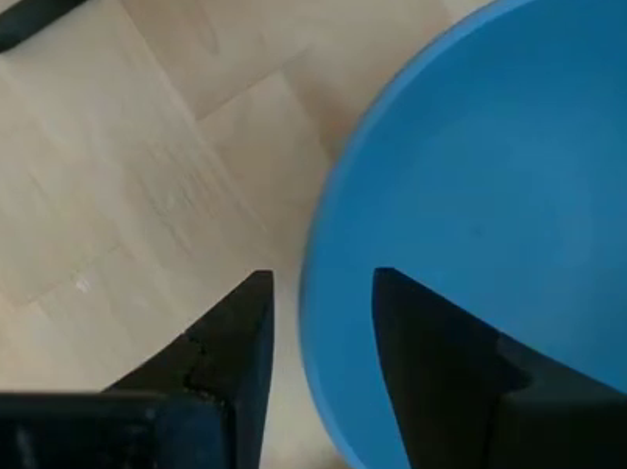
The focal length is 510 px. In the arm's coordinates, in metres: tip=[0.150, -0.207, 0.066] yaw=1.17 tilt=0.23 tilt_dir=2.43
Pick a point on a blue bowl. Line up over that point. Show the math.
Blue bowl: pixel (548, 181)
Where the gripper would land: (313, 283)
Error right in the picture ≈ 0.088 m
Error up in the picture ≈ 0.019 m
Picture right, in the arm's axes = (cos(yaw), sin(yaw)) = (cos(1.17), sin(1.17)) = (0.390, 0.921)
Picture up, in the arm's axes = (-sin(yaw), cos(yaw)) = (-0.921, 0.390)
Move = error right * picture right + error up * picture up = 0.088 * (0.390, 0.921) + 0.019 * (-0.921, 0.390) = (0.017, 0.088) m
Target = tip + move = (0.150, -0.207) + (0.017, 0.088) = (0.167, -0.119) m
Length of the move = sqrt(0.017^2 + 0.088^2) = 0.090 m
Lined up to begin with (within 0.02 m)? 0.090 >= 0.02, so no
